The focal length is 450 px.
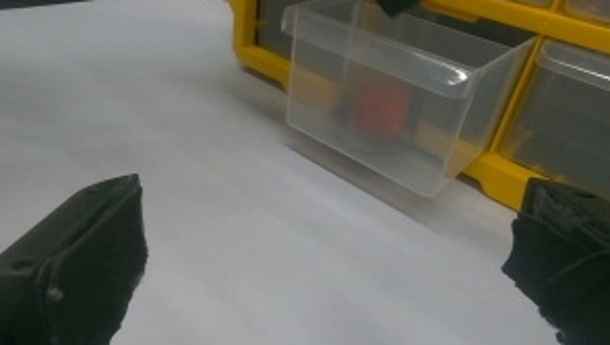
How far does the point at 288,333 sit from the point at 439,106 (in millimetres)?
134

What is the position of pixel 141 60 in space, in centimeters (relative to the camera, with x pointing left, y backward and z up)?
(16.0, -43.2, 10.9)

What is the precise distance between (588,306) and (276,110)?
324mm

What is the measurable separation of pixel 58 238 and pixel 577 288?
0.266ft

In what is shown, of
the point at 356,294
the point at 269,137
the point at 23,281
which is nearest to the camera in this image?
the point at 23,281

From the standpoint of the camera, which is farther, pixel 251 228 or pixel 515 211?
pixel 515 211

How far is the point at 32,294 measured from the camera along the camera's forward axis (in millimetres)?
60

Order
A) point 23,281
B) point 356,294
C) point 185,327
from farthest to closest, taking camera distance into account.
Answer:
point 356,294 > point 185,327 > point 23,281

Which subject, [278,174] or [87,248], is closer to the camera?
[87,248]

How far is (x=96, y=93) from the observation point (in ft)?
1.195

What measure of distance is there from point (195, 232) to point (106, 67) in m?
0.244

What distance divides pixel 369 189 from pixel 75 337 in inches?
9.71

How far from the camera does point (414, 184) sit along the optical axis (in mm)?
270

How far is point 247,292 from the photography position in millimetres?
217

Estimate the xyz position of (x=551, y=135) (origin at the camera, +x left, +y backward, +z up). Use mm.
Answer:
(-152, -285, 23)

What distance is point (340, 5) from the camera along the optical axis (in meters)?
0.299

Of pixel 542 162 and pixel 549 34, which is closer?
pixel 549 34

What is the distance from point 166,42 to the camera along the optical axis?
482 mm

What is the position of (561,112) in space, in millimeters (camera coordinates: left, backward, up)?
(-153, -276, 36)

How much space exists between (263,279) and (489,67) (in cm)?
15.0

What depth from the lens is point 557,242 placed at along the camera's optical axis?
0.075 m

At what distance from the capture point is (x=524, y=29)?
27.0 cm

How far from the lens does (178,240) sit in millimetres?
239
